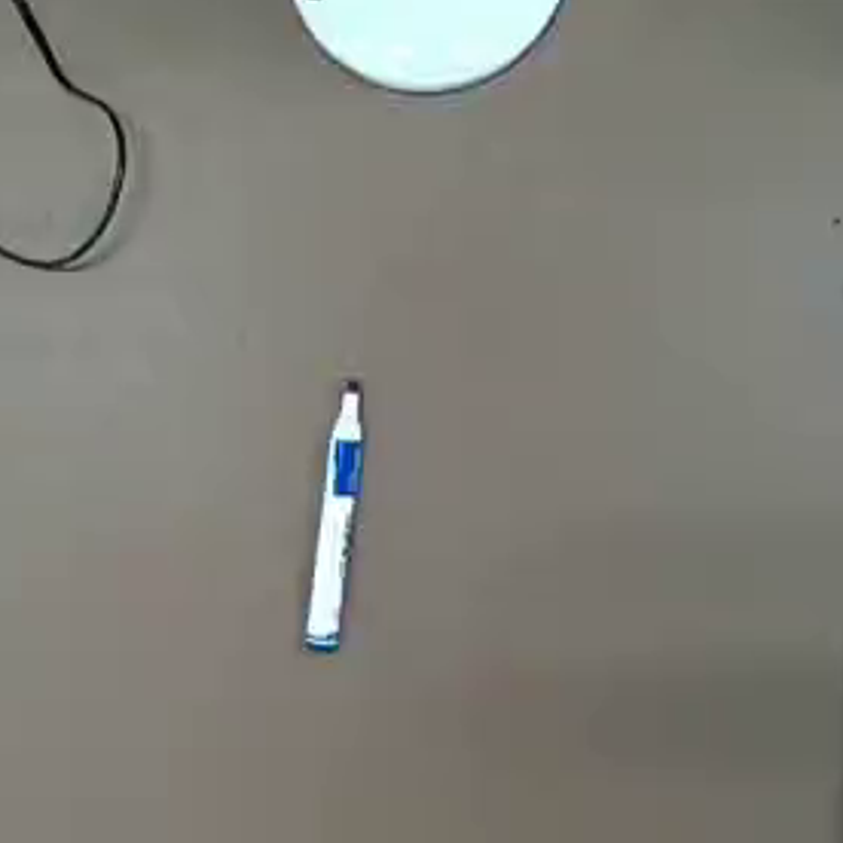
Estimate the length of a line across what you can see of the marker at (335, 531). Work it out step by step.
True size: about 13.6 cm
Edge pixels: (320, 651), (354, 382)
Size in pixels = sqrt((354 - 320)^2 + (651 - 382)^2) = 271 px
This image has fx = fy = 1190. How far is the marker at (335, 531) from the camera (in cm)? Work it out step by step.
Depth = focal length * true size / size in pixels = 1190 * 13.6 / 271 = 59.7 cm
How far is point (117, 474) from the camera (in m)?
0.60
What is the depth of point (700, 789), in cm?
60.6
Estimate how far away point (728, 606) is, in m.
0.60
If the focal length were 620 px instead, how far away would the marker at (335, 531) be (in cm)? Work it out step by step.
Depth = focal length * true size / size in pixels = 620 * 13.6 / 271 = 31.1 cm
